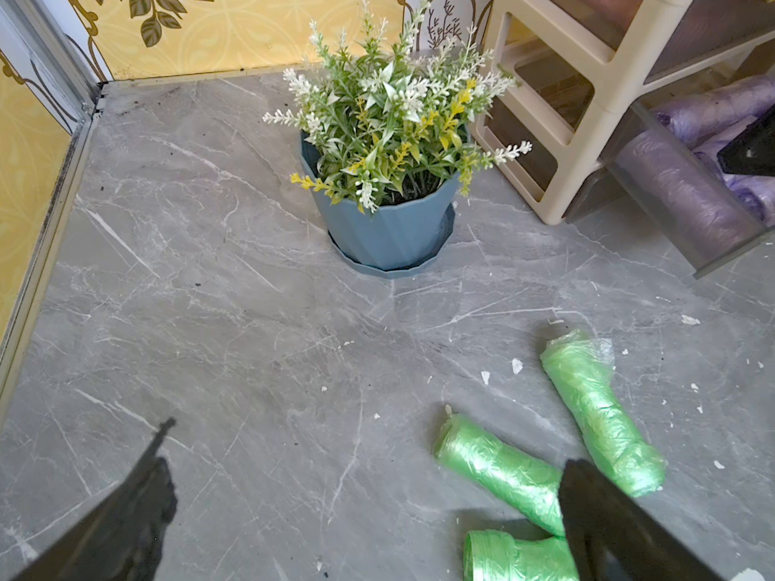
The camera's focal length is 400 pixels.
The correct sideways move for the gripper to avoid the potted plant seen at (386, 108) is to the left.
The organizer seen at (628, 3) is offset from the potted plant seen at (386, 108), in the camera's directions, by 163 millimeters to the right, 70 millimeters up and 14 millimeters forward.
